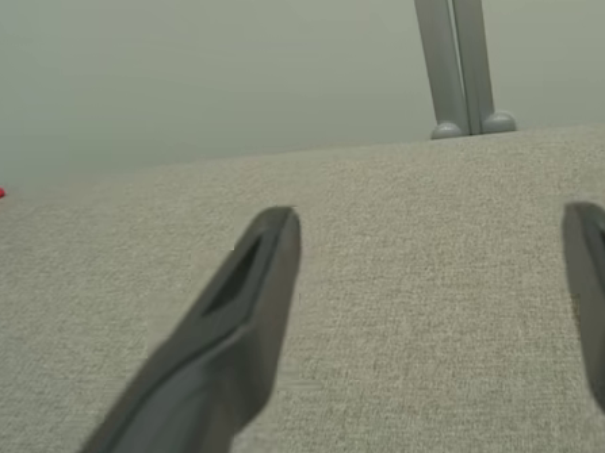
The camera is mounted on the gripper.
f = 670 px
- whats closer to the camera the spot at (x=451, y=425) or the spot at (x=242, y=298)
Tell me briefly.
- The spot at (x=242, y=298), by the look of it.
- does the spot at (x=506, y=223) sit further than 26 cm away from the lens
Yes or no?
- Yes
- Which of the spot at (x=594, y=34) and the spot at (x=561, y=329) is the camera farther from? Tell me briefly.
- The spot at (x=594, y=34).
- How far away does the spot at (x=404, y=360) sit from the point where this was shot? Round it. Tell me briefly.
- 27 cm or so.
- So how far away from us is the spot at (x=150, y=153) in this picture? Round it. Answer in a sentence.
- It's roughly 82 cm from the lens.
- The spot at (x=451, y=425) is how far from the spot at (x=404, y=360)? Round it. Tell me briefly.
- Straight line: 4 cm.
